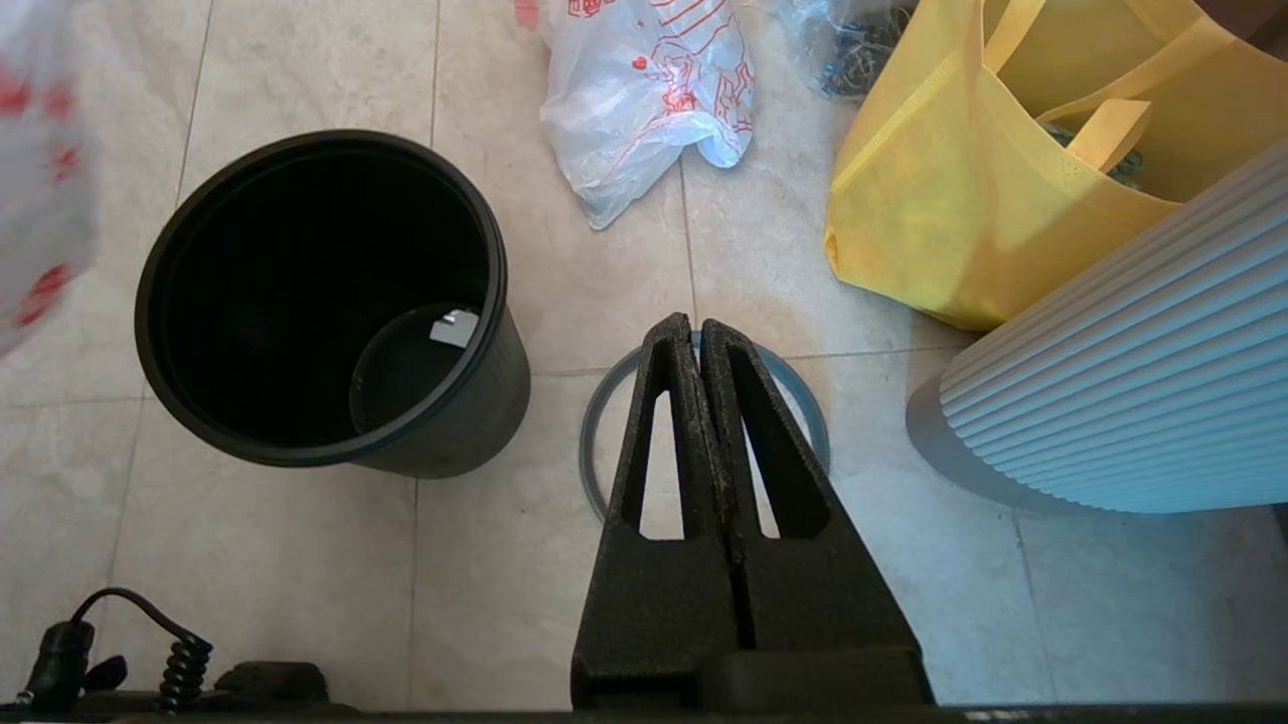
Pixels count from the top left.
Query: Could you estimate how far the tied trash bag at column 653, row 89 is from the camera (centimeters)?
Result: 70.9cm
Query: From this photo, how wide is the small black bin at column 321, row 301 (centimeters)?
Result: 26.2cm
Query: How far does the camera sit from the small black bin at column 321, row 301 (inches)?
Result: 26.0in
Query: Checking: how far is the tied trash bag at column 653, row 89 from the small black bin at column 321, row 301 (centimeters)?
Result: 41.5cm
